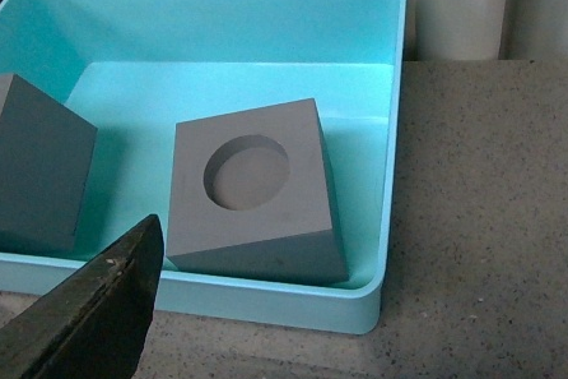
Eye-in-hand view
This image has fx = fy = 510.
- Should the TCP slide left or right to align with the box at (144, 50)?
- left
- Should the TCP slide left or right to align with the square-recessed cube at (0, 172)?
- left
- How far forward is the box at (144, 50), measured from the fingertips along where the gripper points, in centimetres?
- ~35.9 centimetres
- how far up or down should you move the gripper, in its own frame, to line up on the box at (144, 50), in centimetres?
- down 11.3 centimetres
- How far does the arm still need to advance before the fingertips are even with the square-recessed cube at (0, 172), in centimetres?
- ~16.0 centimetres
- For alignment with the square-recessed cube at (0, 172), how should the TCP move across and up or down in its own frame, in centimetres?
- left 19.4 centimetres, then down 10.6 centimetres
